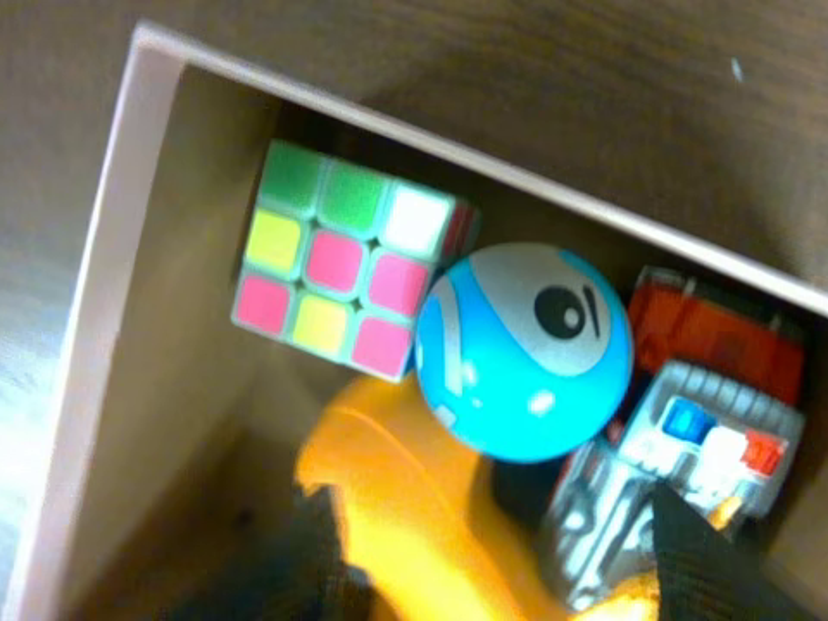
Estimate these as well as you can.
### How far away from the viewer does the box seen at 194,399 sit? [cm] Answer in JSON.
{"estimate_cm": 18.7}

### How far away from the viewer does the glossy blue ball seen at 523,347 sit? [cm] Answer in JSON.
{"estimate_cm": 13.5}

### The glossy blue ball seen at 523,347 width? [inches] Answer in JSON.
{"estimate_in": 2.2}

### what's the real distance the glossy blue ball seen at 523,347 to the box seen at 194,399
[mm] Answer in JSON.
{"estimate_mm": 120}

